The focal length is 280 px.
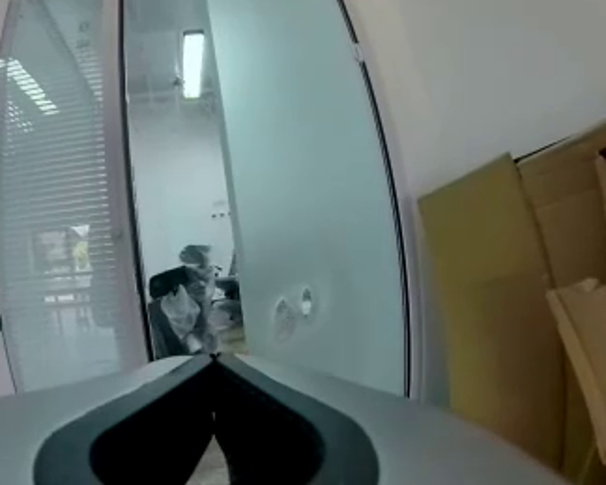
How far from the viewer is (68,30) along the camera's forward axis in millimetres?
520

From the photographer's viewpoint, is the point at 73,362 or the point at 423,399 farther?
the point at 423,399

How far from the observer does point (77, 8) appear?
52.4 cm

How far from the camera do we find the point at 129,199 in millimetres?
630

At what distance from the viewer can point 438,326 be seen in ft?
3.158

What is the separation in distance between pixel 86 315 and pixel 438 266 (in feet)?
3.095

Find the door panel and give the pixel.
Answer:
(281, 180)

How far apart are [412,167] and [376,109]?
0.230 metres

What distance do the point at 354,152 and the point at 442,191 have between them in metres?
0.296

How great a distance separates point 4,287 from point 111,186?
423mm

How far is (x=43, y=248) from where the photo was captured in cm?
53.7

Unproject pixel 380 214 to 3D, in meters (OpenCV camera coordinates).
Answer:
(0.255, -0.089, 0.945)

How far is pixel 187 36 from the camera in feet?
5.894

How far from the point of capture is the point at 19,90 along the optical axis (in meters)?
0.473

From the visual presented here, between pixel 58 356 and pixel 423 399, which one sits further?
pixel 423 399

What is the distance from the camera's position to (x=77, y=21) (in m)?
0.530

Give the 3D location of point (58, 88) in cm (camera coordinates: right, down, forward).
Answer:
(-66.3, -43.7, 52.8)
